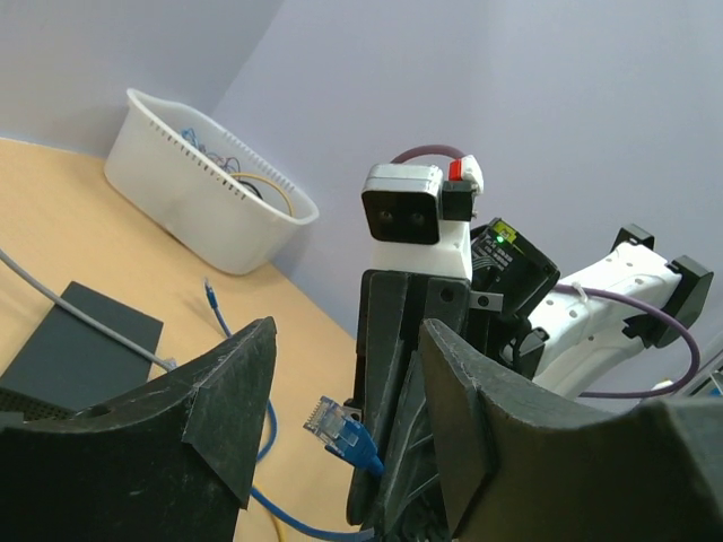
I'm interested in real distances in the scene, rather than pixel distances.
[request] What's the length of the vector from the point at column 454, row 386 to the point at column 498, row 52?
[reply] 833 mm.
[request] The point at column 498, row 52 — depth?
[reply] 779 mm.
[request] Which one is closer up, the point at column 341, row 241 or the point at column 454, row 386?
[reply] The point at column 454, row 386.
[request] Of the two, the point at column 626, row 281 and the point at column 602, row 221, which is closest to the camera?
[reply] The point at column 626, row 281.
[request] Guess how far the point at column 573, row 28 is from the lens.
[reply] 744 mm.
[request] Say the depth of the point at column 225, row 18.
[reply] 775 mm.
